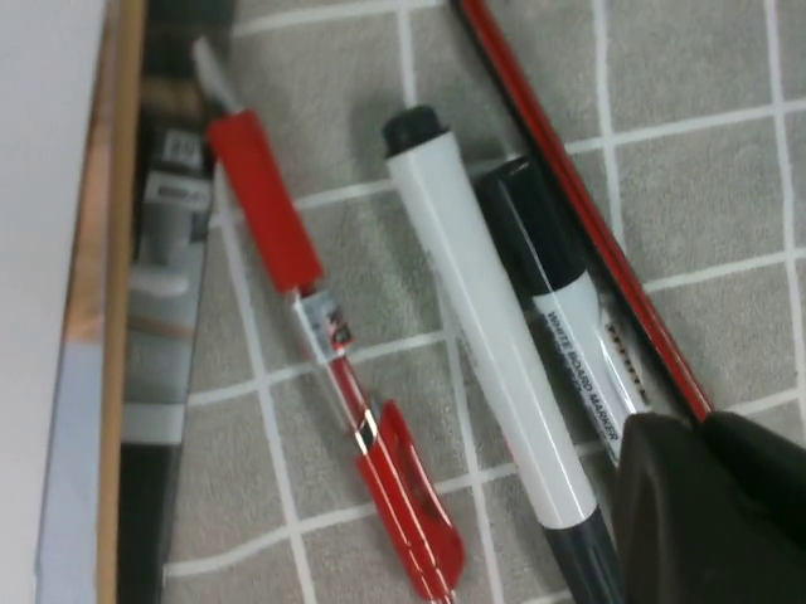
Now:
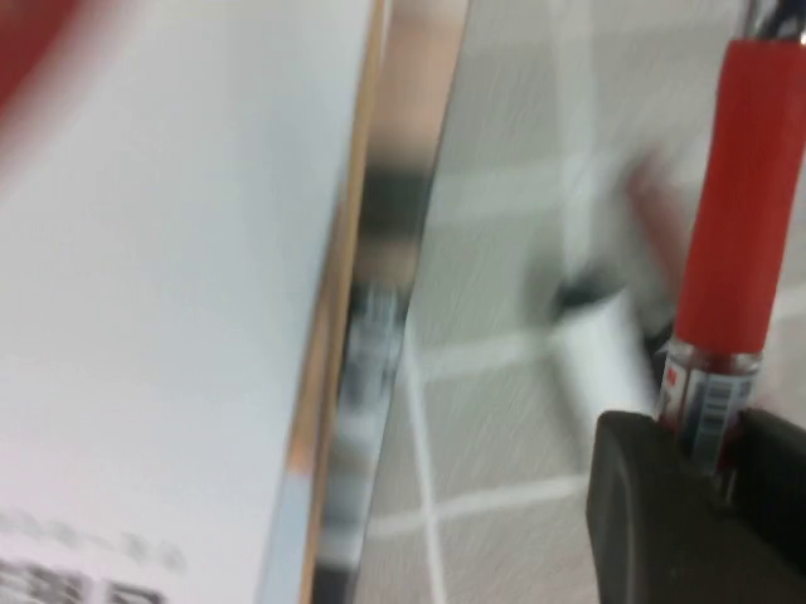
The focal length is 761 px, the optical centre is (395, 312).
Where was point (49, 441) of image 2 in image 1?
out of view
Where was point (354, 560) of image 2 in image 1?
[179, 441]
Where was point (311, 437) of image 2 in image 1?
[102, 299]
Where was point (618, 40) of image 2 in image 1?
out of view
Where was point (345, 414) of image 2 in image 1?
[151, 274]
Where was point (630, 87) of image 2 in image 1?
out of view
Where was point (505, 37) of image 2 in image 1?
out of view
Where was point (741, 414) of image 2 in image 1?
on the gripper
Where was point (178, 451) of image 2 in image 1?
out of view
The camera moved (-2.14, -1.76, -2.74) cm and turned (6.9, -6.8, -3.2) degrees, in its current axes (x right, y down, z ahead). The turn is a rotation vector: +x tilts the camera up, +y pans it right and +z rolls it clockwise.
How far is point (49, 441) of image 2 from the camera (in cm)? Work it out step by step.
In image 1: out of view, so can't triangulate
Depth by eye ~ 19.3 cm
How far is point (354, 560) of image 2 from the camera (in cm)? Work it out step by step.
In image 1: (179, 441)
Lens distortion: small
With the camera's turn undone = (179, 441) rotated by (-6.9, 6.8, 3.2) degrees = (260, 523)
Disparity in x = 260 - 354 = -94 px
Pixels from centre = 260 - 395 = -135 px
Depth = (focal length * move right - pixels from centre * move ahead) / disparity = (761 * (-2.14) - (-135) * (-2.74)) / (-94) = (-1628.54 - 369.9) / (-94) = -1998.44 / (-94) = 21.3 cm
